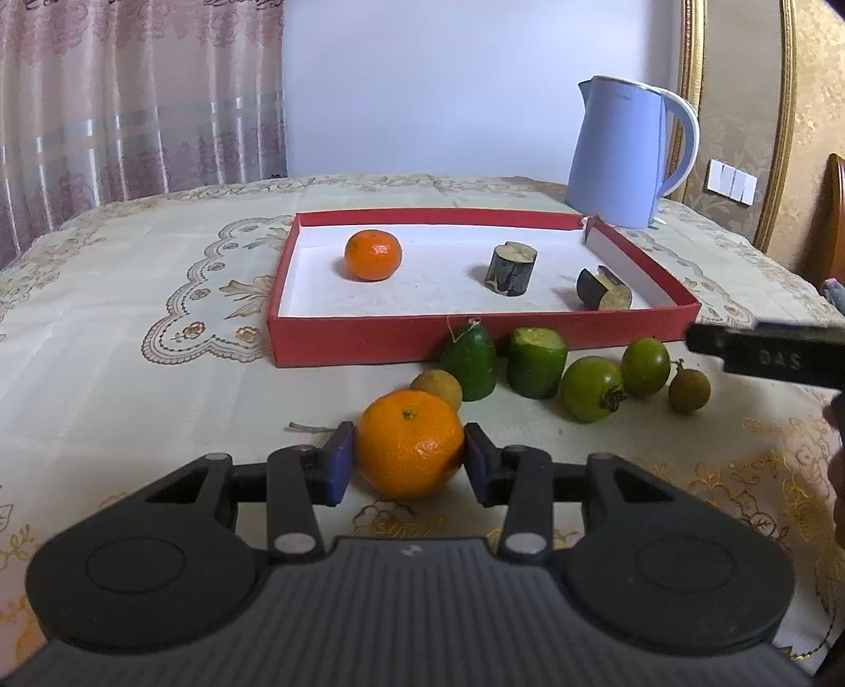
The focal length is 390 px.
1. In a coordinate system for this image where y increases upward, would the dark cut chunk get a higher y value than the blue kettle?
no
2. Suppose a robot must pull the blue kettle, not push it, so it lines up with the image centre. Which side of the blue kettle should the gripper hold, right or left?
left
